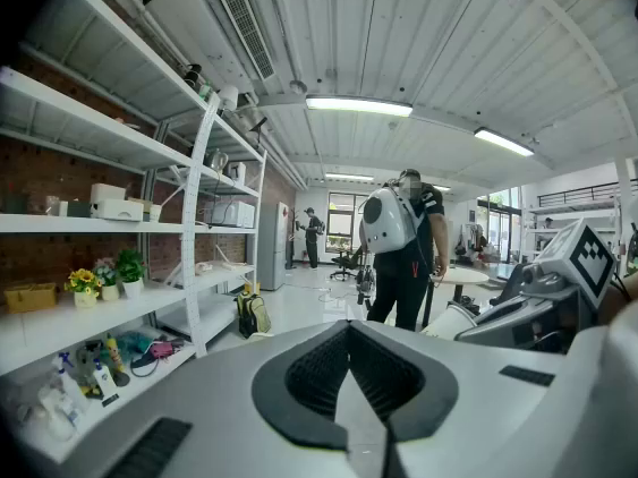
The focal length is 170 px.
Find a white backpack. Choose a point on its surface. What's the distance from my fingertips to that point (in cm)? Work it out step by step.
Where the fingertips would meet: pixel (356, 318), depth ≈ 11.0 cm
White backpack: pixel (392, 216), depth ≈ 96.1 cm
Forward = object depth - fingertip depth = 96.1 - 11.0 = 85.1 cm
Right of the fingertips ≈ 26.9 cm
Down from the fingertips ≈ -18.6 cm
Straight-line distance = √(forward² + right² + down²) = √(85.1² + 26.9² + (-18.6)²) = 91.2 cm
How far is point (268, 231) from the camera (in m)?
2.607
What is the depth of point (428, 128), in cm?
231.9
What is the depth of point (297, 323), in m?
1.777
